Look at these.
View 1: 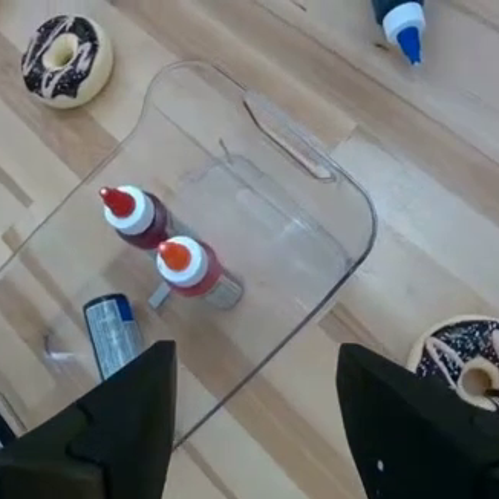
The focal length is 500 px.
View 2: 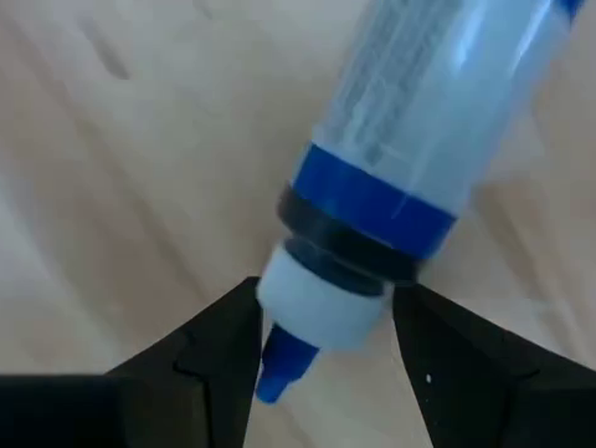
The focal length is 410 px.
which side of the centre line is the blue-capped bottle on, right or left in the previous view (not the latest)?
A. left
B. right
B
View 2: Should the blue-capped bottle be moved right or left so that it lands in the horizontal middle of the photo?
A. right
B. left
B
